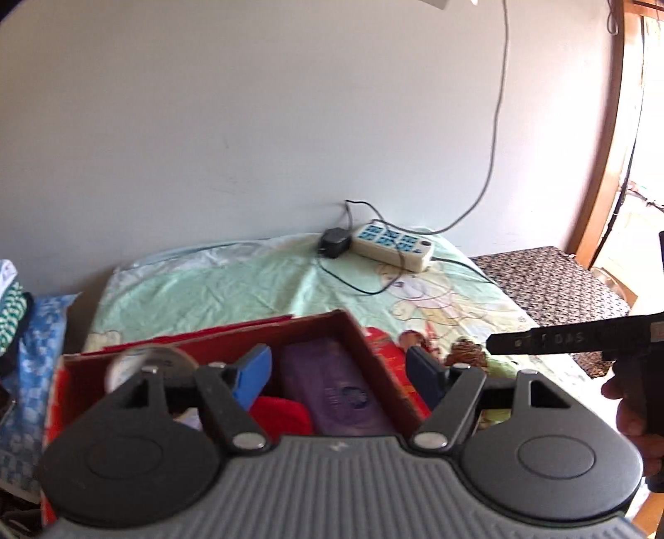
Query: Is the red cardboard box @ (374, 353) more remote from the camera than the point at (383, 154)?
Result: no
Query: Given the tape roll @ (153, 357) and the white power strip @ (392, 245), return the one closer to the camera.
Result: tape roll
Query: How far into the scene is the black adapter @ (334, 243), counting from the camera? (in millimeters) Roughly is fine. Digits only.
Result: 597
Query: Which sits further from the lens, the point at (155, 177) or the red cloth @ (282, 414)?
Result: point at (155, 177)
Query: What depth does the camera see the purple case @ (340, 394) at? (in millimeters) Roughly is fine. Digits only.
Result: 244
Query: Which is further off, the point at (204, 234) or the point at (141, 290)?
Result: point at (204, 234)
